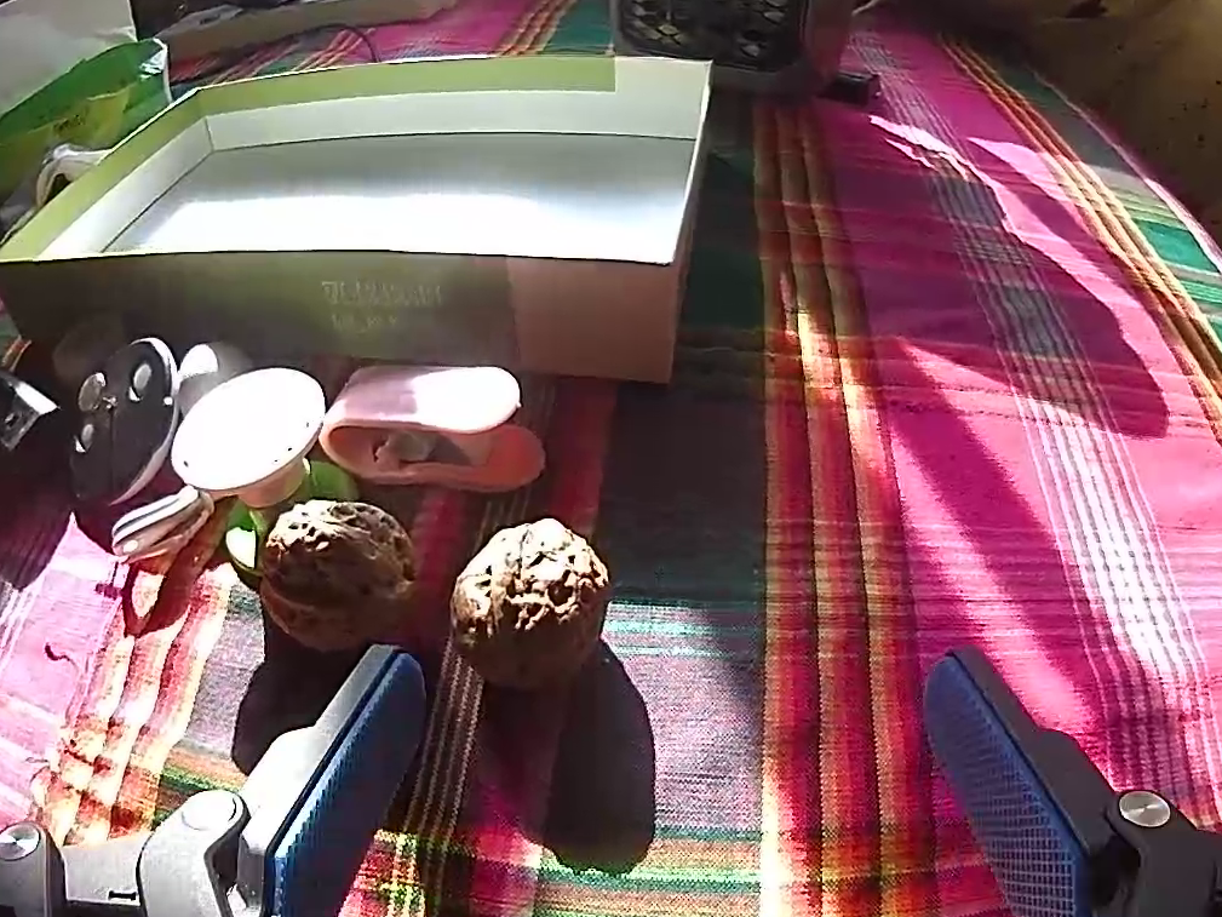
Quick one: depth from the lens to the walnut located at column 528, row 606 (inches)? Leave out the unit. 4.6
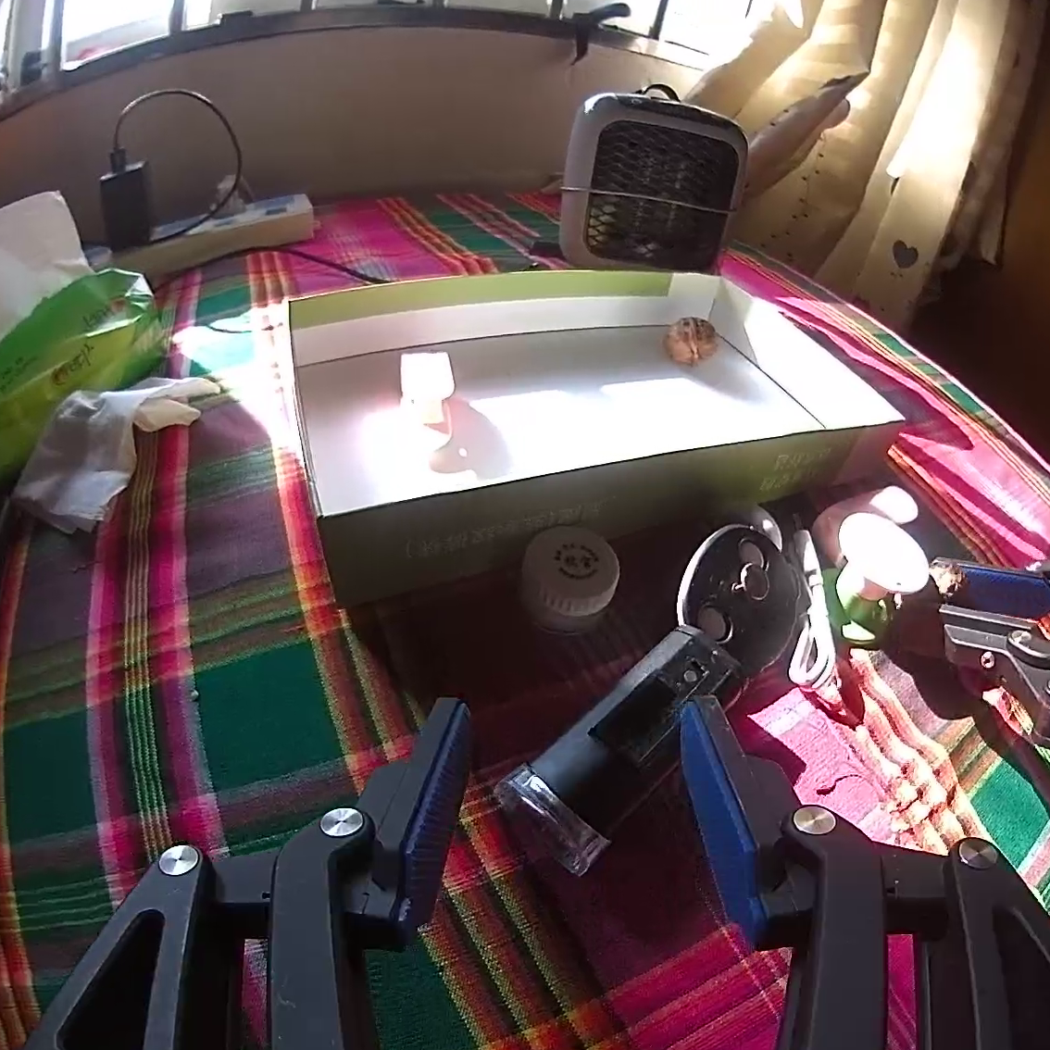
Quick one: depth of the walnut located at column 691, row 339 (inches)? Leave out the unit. 10.4
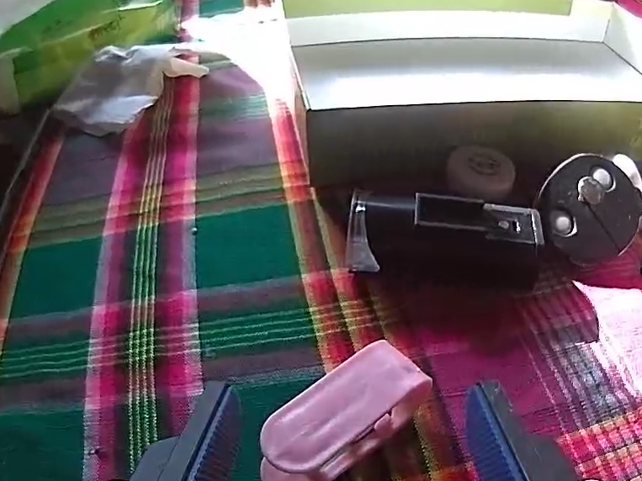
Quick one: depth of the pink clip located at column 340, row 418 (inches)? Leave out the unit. 4.7
